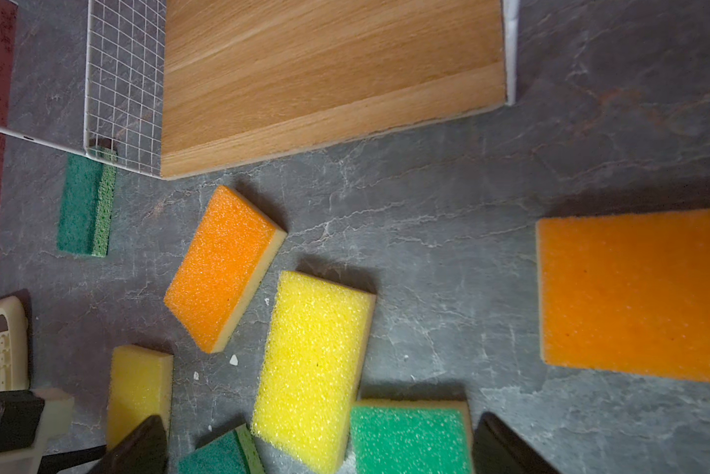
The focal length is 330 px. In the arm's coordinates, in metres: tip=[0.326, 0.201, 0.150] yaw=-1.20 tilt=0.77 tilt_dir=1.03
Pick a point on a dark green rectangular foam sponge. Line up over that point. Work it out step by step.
Dark green rectangular foam sponge: at (411, 439)
Where the gripper would land: (421, 352)
Gap right in the image ≈ -0.003 m
Gap up in the image ≈ -0.044 m
Image right, in the arm's axes = (cos(yaw), sin(yaw)) = (cos(-1.20), sin(-1.20)) = (0.362, -0.932)
Image up, in the arm's axes = (-sin(yaw), cos(yaw)) = (0.932, 0.362)
Move = gap right × image right + gap up × image up = -0.003 × (0.362, -0.932) + (-0.044) × (0.932, 0.362) = (-0.042, -0.013) m
Target = tip + move = (0.326, 0.201) + (-0.042, -0.013) = (0.284, 0.188) m
Distance to move = √((-0.042)² + (-0.013)²) = 0.044 m
Already lined up (within 0.02 m)? 0.044 ≥ 0.02, so no
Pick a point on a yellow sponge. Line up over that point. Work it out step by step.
Yellow sponge: at (322, 313)
Where the gripper would land: (421, 352)
Gap right in the image ≈ -0.059 m
Gap up in the image ≈ 0.023 m
Image right, in the arm's axes = (cos(yaw), sin(yaw)) = (cos(-1.20), sin(-1.20)) = (0.362, -0.932)
Image up, in the arm's axes = (-sin(yaw), cos(yaw)) = (0.932, 0.362)
Move = gap right × image right + gap up × image up = -0.059 × (0.362, -0.932) + 0.023 × (0.932, 0.362) = (0.000, 0.063) m
Target = tip + move = (0.326, 0.201) + (0.000, 0.063) = (0.326, 0.264) m
Distance to move = √(0.000² + 0.063²) = 0.063 m
Already lined up (within 0.02 m)? 0.063 ≥ 0.02, so no
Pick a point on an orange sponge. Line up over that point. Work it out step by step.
Orange sponge: at (668, 293)
Where the gripper would land: (421, 352)
Gap right in the image ≈ 0.111 m
Gap up in the image ≈ 0.035 m
Image right, in the arm's axes = (cos(yaw), sin(yaw)) = (cos(-1.20), sin(-1.20)) = (0.362, -0.932)
Image up, in the arm's axes = (-sin(yaw), cos(yaw)) = (0.932, 0.362)
Move = gap right × image right + gap up × image up = 0.111 × (0.362, -0.932) + 0.035 × (0.932, 0.362) = (0.073, -0.091) m
Target = tip + move = (0.326, 0.201) + (0.073, -0.091) = (0.399, 0.110) m
Distance to move = √(0.073² + (-0.091)²) = 0.117 m
Already lined up (within 0.02 m)? 0.117 ≥ 0.02, so no
